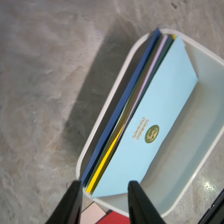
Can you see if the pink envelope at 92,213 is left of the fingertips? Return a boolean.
true
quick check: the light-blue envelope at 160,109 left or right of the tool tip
right
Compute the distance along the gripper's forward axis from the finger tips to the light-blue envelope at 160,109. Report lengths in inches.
4.0 in
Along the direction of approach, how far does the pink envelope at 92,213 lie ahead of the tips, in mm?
89 mm
